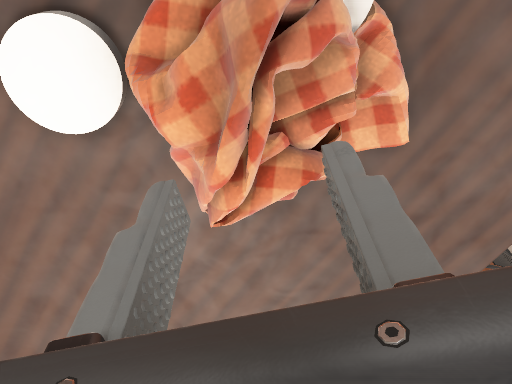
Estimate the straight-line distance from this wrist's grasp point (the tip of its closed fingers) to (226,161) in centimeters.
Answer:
4.3

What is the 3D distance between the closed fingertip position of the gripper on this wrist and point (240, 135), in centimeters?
4.0

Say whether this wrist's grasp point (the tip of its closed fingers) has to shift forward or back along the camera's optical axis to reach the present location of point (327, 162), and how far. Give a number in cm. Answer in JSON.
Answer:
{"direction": "back", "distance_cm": 2.0}

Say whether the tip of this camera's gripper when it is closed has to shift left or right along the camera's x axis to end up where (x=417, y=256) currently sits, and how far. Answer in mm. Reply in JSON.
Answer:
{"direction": "right", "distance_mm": 36}

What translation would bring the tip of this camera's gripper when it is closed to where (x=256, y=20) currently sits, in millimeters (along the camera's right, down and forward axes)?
(1, -62, 1)

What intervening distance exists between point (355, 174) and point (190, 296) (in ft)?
0.80

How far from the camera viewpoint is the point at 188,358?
0.06 m

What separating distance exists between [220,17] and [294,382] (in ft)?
0.50

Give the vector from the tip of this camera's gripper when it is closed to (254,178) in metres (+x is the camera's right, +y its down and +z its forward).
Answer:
(0.000, -0.004, 0.056)

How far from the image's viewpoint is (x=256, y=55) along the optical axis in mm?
159

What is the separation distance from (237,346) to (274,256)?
25.3 centimetres

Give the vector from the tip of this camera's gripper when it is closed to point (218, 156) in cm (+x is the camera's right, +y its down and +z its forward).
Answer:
(-1.6, -1.4, 3.5)

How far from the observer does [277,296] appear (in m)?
0.33

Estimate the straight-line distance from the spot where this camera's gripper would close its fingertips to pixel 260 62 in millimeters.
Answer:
51

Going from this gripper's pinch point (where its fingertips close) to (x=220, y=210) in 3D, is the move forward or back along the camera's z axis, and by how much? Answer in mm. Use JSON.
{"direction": "forward", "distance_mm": 62}

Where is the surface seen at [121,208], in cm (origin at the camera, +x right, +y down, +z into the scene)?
(-9.6, 1.2, 28.7)

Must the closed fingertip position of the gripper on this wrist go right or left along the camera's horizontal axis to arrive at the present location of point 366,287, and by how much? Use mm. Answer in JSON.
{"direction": "right", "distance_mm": 27}

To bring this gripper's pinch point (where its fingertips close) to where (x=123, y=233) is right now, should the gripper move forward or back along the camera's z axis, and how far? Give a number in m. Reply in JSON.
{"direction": "back", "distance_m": 0.029}

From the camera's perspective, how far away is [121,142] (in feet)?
0.86

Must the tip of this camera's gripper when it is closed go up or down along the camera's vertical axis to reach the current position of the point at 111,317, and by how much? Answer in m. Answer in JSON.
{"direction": "down", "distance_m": 0.031}
